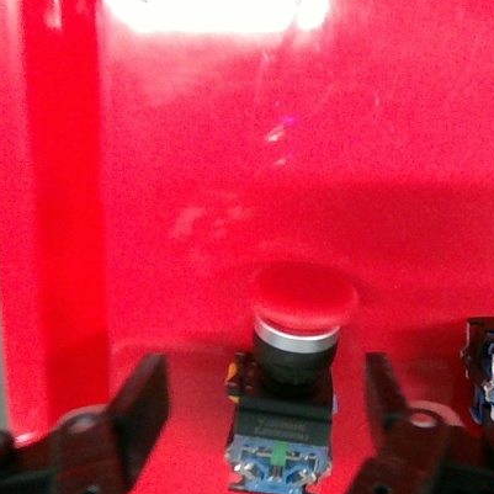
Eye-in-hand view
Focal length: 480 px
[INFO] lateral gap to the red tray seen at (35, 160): left 0.07 m
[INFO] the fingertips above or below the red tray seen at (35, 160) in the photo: below
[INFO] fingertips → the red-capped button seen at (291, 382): 0.01 m
